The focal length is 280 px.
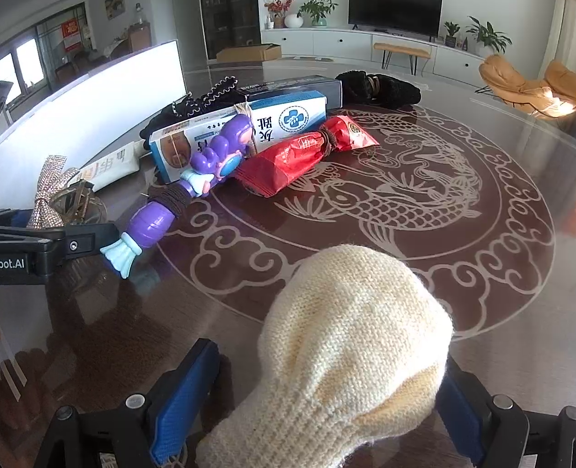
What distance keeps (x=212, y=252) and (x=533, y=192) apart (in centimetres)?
27.1

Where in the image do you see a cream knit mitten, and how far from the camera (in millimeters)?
(348, 364), 72 millimeters

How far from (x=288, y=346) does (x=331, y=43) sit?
2957mm

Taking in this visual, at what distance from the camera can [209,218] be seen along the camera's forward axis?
0.18 meters

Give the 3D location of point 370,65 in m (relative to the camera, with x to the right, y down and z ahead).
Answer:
(0.732, -1.638, 2.267)

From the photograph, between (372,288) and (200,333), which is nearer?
(372,288)

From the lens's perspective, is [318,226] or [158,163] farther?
[158,163]

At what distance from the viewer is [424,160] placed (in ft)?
0.69

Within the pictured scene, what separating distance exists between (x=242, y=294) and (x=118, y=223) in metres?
0.13

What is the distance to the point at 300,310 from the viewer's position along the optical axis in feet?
0.28

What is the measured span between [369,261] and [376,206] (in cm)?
9.4

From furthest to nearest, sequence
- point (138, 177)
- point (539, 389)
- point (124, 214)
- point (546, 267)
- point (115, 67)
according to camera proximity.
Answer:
point (115, 67), point (138, 177), point (124, 214), point (546, 267), point (539, 389)

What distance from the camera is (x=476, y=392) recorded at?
0.06m

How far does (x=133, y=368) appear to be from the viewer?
11.2 cm

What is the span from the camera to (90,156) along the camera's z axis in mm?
283

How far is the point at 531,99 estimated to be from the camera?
1028 millimetres

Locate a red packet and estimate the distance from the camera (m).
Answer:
[307,158], 0.194 m

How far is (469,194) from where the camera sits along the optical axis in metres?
0.18

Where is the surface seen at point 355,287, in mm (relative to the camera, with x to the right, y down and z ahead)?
(21, 16, 84)
